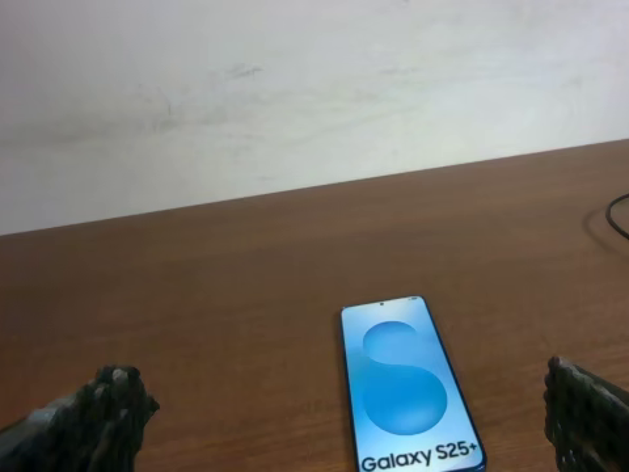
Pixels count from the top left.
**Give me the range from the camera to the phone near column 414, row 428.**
10.6 in.

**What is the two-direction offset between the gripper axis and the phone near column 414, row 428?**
1.7 in right, 6.1 in down.

